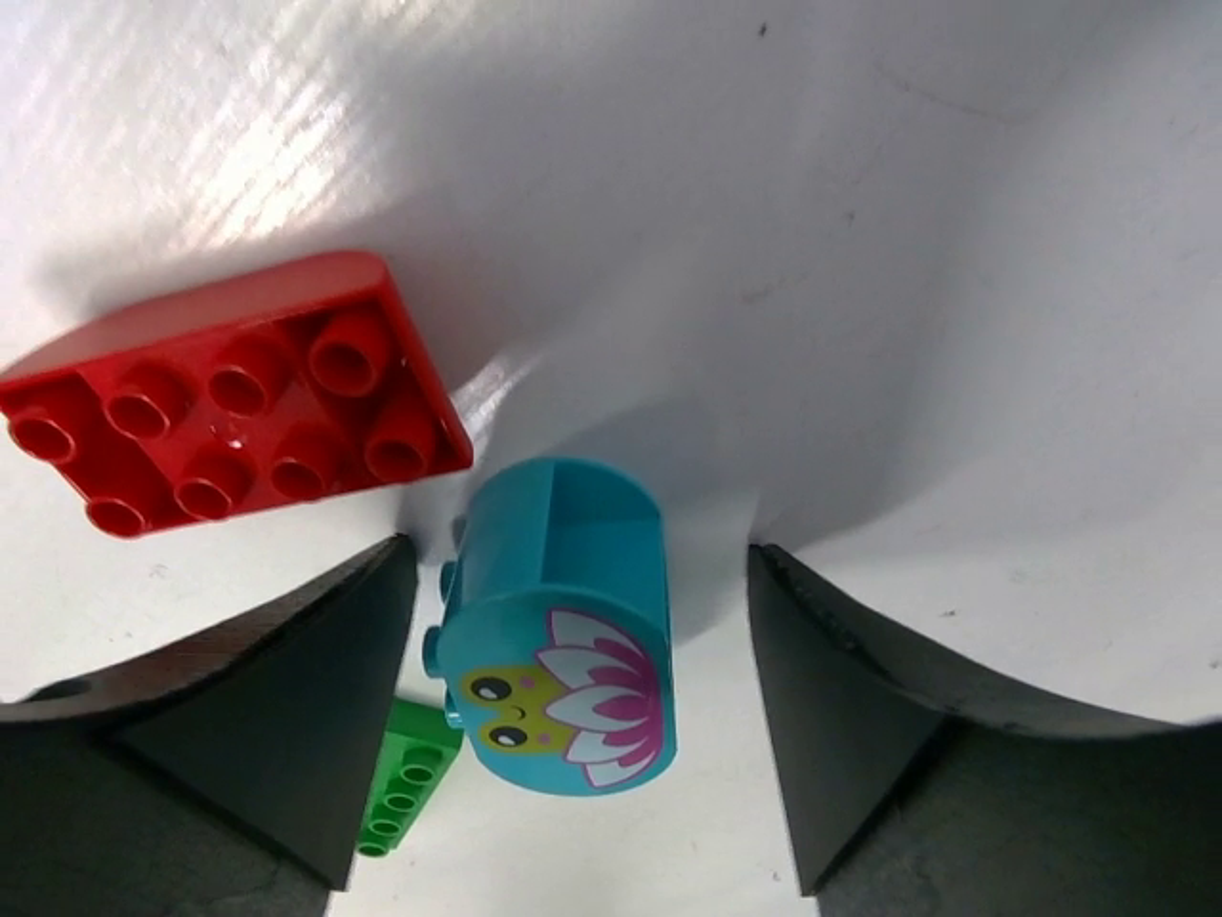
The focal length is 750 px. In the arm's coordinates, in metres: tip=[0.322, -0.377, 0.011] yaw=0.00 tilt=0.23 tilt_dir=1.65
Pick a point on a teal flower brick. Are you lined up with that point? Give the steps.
Teal flower brick: at (554, 621)
Going straight down, the gripper lands at: (578, 551)
Error right in the picture ≈ -0.001 m
Error up in the picture ≈ 0.016 m (as if seen from straight overhead; perspective puts the point's pixel below the landing spot)
Picture right, in the arm's axes = (cos(yaw), sin(yaw)) = (cos(0.00), sin(0.00)) = (1.000, 0.000)
Picture up, in the arm's axes = (-sin(yaw), cos(yaw)) = (0.000, 1.000)
Move = error right * picture right + error up * picture up = -0.001 * (1.000, 0.000) + 0.016 * (0.000, 1.000) = (-0.001, 0.016) m
Goal = tip + move = (0.322, -0.377) + (-0.001, 0.016) = (0.321, -0.361) m
Length of the move = sqrt((-0.001)^2 + 0.016^2) = 0.016 m
Lined up (within 0.02 m)? 0.016 < 0.02, so yes
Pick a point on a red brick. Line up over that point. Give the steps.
Red brick: at (239, 392)
Going straight down, the gripper lands at: (578, 551)
Error right in the picture ≈ -0.045 m
Error up in the picture ≈ 0.050 m
Picture right, in the arm's axes = (cos(yaw), sin(yaw)) = (cos(0.00), sin(0.00)) = (1.000, 0.000)
Picture up, in the arm's axes = (-sin(yaw), cos(yaw)) = (0.000, 1.000)
Move = error right * picture right + error up * picture up = -0.045 * (1.000, 0.000) + 0.050 * (0.000, 1.000) = (-0.045, 0.050) m
Goal = tip + move = (0.322, -0.377) + (-0.045, 0.050) = (0.277, -0.327) m
Length of the move = sqrt((-0.045)^2 + 0.050^2) = 0.067 m
Already lined up (within 0.02 m)? 0.067 >= 0.02, so no
